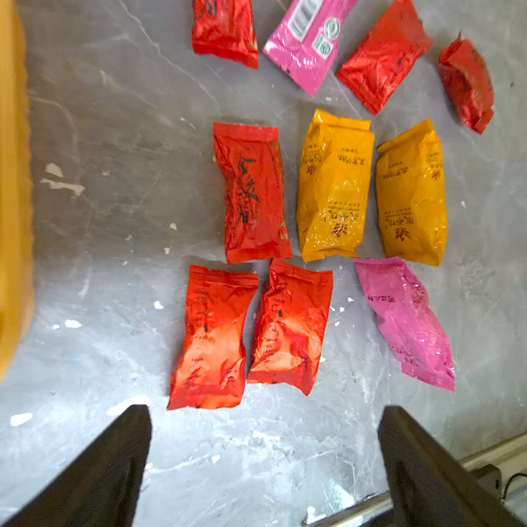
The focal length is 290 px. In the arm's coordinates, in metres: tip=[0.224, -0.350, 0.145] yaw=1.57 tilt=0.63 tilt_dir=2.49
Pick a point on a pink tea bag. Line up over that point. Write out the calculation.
Pink tea bag: at (394, 290)
Where the gripper would land: (193, 339)
Error right in the image ≈ 0.163 m
Error up in the image ≈ 0.025 m
Image right, in the arm's axes = (cos(yaw), sin(yaw)) = (cos(1.57), sin(1.57)) = (0.001, 1.000)
Image up, in the arm's axes = (-sin(yaw), cos(yaw)) = (-1.000, 0.001)
Move = error right * image right + error up * image up = 0.163 * (0.001, 1.000) + 0.025 * (-1.000, 0.001) = (-0.025, 0.163) m
New position = tip + move = (0.224, -0.350) + (-0.025, 0.163) = (0.199, -0.187) m
Distance to move = sqrt((-0.025)^2 + 0.163^2) = 0.165 m
Lined up before the move (within 0.02 m)? 0.165 >= 0.02, so no
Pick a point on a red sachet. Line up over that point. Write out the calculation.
Red sachet: at (247, 150)
Where the gripper would land: (193, 339)
Error right in the image ≈ 0.042 m
Error up in the image ≈ 0.126 m
Image right, in the arm's axes = (cos(yaw), sin(yaw)) = (cos(1.57), sin(1.57)) = (0.001, 1.000)
Image up, in the arm's axes = (-sin(yaw), cos(yaw)) = (-1.000, 0.001)
Move = error right * image right + error up * image up = 0.042 * (0.001, 1.000) + 0.126 * (-1.000, 0.001) = (-0.126, 0.042) m
New position = tip + move = (0.224, -0.350) + (-0.126, 0.042) = (0.098, -0.308) m
Distance to move = sqrt((-0.126)^2 + 0.042^2) = 0.133 m
Lined up before the move (within 0.02 m)? 0.133 >= 0.02, so no
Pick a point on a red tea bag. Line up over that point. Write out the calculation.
Red tea bag: at (297, 297)
Where the gripper would land: (193, 339)
Error right in the image ≈ 0.081 m
Error up in the image ≈ 0.022 m
Image right, in the arm's axes = (cos(yaw), sin(yaw)) = (cos(1.57), sin(1.57)) = (0.001, 1.000)
Image up, in the arm's axes = (-sin(yaw), cos(yaw)) = (-1.000, 0.001)
Move = error right * image right + error up * image up = 0.081 * (0.001, 1.000) + 0.022 * (-1.000, 0.001) = (-0.022, 0.081) m
New position = tip + move = (0.224, -0.350) + (-0.022, 0.081) = (0.202, -0.269) m
Distance to move = sqrt((-0.022)^2 + 0.081^2) = 0.084 m
Lined up before the move (within 0.02 m)? 0.084 >= 0.02, so no
